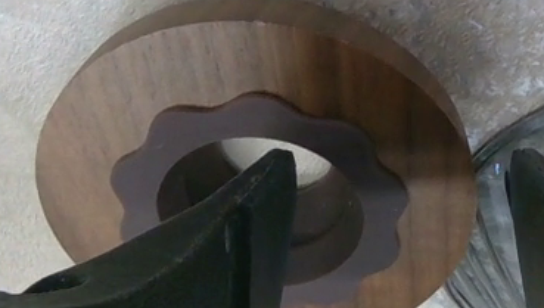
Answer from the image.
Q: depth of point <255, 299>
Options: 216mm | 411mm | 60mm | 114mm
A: 114mm
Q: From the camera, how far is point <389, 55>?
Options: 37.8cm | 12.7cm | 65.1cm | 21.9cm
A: 12.7cm
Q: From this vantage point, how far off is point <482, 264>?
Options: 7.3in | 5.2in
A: 7.3in
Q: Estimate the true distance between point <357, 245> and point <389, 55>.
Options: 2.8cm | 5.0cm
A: 5.0cm
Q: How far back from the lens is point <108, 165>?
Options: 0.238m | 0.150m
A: 0.150m
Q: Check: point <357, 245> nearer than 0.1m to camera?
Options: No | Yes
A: No
